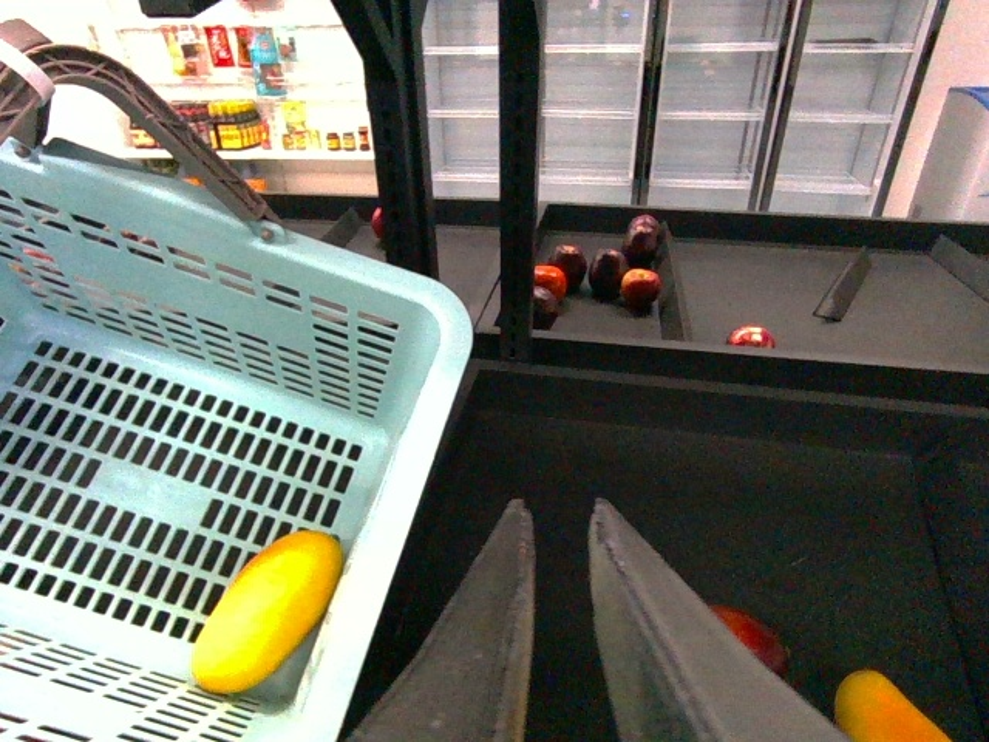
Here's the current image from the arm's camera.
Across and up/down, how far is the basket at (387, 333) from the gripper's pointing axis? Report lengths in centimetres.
Left: 7.4 cm, down: 9.2 cm

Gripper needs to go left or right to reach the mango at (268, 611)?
Left

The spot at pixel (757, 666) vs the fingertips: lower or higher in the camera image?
Lower

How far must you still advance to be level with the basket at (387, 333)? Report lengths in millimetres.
Approximately 258 mm

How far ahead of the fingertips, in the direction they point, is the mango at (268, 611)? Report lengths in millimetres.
Approximately 179 mm

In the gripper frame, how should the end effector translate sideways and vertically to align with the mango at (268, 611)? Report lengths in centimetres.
Left: 14.9 cm, down: 24.4 cm

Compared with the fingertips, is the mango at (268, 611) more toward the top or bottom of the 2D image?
Bottom

